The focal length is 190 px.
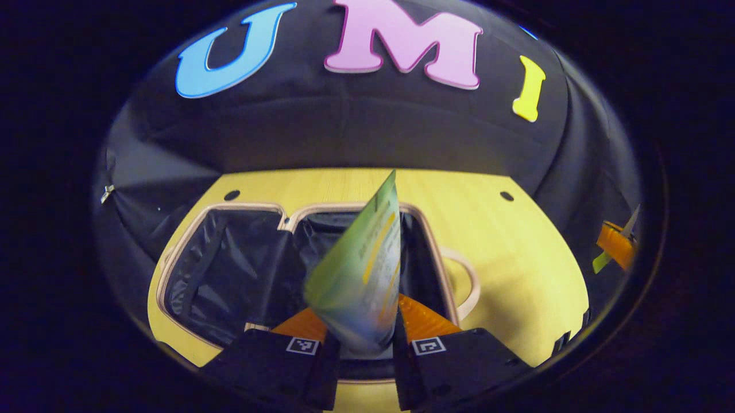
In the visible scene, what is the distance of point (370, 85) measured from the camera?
0.974 ft

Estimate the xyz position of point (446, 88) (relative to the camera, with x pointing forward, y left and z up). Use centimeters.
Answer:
(30.7, -18.4, 31.8)

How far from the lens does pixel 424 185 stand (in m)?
0.481

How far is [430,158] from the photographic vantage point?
48.1 cm

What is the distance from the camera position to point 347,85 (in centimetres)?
29.3

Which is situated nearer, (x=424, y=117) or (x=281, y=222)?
(x=281, y=222)

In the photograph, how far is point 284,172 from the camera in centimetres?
51.3

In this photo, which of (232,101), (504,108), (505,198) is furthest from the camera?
(505,198)

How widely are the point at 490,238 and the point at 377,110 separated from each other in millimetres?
418

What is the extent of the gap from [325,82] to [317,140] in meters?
0.164

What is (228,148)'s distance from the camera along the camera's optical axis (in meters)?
0.383

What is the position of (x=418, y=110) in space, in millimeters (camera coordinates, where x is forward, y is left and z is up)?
(354, -118, 258)

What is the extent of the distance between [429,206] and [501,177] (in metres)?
0.416

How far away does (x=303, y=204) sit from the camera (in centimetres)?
41.0

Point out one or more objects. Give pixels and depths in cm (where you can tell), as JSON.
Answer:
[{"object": "pale yellow wooden table", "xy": [517, 246], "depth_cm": 33.4}, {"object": "green tube", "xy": [361, 269]}, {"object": "open suitcase", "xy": [229, 269]}]

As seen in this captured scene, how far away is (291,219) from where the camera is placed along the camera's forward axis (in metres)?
0.297

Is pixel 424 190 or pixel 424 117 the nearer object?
pixel 424 117

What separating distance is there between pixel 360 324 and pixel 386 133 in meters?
0.431
